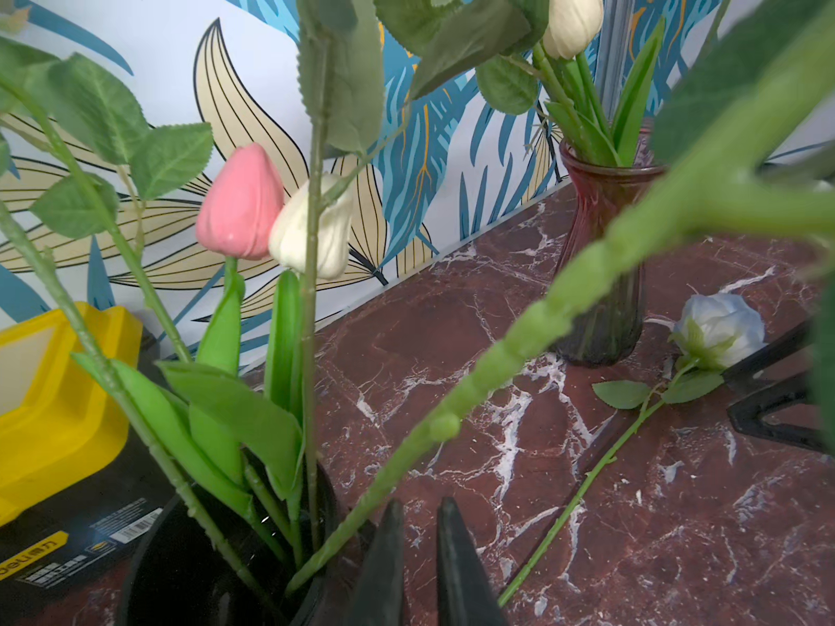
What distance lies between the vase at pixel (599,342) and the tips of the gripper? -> roughly 33.1 cm
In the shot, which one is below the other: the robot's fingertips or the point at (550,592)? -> the point at (550,592)
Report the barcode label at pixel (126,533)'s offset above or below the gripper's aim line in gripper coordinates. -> down by 21.4 cm
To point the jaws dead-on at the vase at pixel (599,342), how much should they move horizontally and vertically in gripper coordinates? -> right by 18.8 cm, down by 10.4 cm
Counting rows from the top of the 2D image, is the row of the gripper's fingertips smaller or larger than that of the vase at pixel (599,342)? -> larger
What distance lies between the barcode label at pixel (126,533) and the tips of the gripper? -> roughly 36.1 cm
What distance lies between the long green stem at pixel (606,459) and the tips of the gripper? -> roughly 29.6 cm
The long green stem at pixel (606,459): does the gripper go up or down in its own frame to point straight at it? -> down
